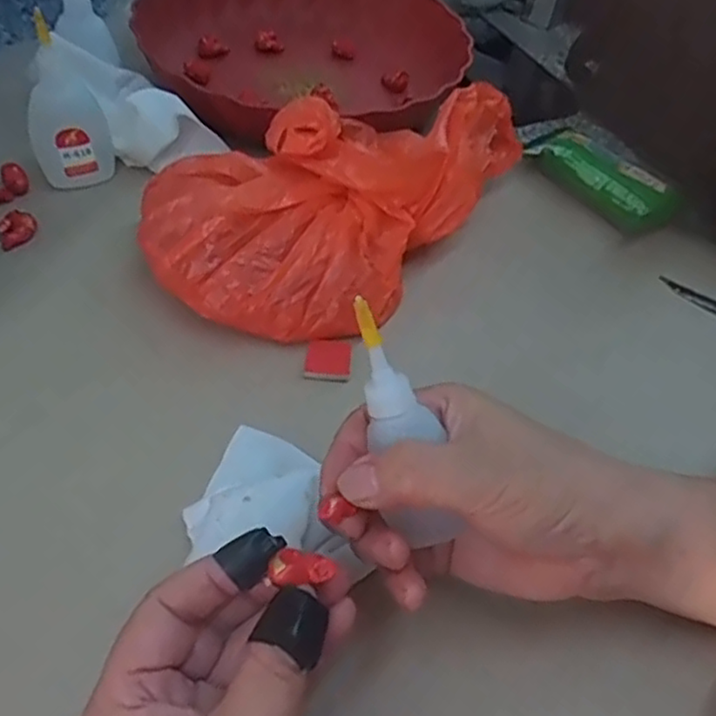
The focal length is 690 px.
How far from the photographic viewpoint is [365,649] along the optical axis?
0.889 ft

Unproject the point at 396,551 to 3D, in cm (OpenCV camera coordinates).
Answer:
(1.3, 6.6, 23.3)

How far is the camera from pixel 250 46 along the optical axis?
57.5cm

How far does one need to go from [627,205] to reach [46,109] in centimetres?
36.8

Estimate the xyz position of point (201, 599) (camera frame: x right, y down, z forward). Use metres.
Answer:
(-0.050, 0.077, 0.219)

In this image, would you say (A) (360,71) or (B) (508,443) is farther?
(A) (360,71)

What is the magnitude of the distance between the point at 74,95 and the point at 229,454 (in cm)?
24.9

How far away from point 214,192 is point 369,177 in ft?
0.277

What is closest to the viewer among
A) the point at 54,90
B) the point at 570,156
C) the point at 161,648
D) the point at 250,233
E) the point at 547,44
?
the point at 161,648

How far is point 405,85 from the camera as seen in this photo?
1.821ft

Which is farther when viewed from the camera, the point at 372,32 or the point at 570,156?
the point at 372,32

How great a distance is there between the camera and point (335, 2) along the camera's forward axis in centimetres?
60.0

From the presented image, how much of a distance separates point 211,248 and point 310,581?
0.190 m

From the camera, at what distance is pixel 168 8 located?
0.541m

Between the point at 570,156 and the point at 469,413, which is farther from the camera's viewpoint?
the point at 570,156

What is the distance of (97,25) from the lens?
0.461 metres

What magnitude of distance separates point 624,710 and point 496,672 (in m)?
0.050

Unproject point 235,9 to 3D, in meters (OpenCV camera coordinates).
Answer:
(-0.104, -0.295, 0.584)

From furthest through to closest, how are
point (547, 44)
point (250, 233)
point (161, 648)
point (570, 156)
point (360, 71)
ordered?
point (547, 44), point (360, 71), point (570, 156), point (250, 233), point (161, 648)

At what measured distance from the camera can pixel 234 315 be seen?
0.351 m

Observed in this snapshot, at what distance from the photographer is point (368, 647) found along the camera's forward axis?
0.272m

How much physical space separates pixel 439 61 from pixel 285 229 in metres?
0.258

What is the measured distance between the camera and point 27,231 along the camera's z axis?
0.396 m
